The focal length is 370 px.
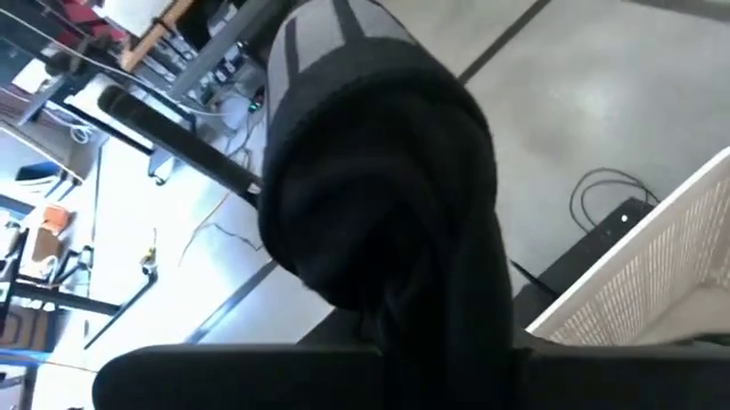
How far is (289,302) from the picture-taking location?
1784mm

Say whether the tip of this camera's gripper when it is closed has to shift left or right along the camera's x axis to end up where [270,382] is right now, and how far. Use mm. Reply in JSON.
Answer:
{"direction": "left", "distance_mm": 19}

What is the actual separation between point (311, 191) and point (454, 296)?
0.101 feet

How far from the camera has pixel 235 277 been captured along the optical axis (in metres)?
2.105

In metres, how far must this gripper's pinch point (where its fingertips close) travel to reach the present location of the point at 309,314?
1.656

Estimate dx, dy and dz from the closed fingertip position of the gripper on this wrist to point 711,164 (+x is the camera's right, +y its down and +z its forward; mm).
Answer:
(185, -44, 98)

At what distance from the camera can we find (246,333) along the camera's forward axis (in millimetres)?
1852

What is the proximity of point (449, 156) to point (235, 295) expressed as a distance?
7.081 feet

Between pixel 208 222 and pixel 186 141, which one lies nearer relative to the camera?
pixel 186 141

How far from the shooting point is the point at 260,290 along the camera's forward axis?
1935 millimetres

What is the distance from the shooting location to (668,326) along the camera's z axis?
0.346m

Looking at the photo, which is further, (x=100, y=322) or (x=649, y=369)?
(x=100, y=322)

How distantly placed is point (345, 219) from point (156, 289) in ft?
9.512

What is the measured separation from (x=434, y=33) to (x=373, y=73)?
2382 millimetres

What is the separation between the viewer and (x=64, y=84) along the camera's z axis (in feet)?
8.584

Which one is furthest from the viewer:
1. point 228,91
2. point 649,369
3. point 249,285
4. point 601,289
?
point 228,91

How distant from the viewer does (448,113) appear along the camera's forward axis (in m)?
0.067

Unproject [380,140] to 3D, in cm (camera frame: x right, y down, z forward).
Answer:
(0.2, -1.2, 6.5)

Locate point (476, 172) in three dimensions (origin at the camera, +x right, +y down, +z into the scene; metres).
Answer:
(0.019, -0.006, 0.065)

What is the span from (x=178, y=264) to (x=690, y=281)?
8.931 feet

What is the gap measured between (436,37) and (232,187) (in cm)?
145.6

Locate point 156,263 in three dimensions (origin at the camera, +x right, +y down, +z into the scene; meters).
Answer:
(-1.535, 0.405, 2.675)

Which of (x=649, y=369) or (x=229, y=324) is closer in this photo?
(x=649, y=369)

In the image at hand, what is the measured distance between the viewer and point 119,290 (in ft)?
9.234

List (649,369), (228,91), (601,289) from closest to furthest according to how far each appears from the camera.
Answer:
1. (649,369)
2. (601,289)
3. (228,91)

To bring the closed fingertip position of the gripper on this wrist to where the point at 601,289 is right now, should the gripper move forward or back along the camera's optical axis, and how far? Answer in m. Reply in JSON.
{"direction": "forward", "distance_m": 0.125}

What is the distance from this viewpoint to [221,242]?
234.3cm
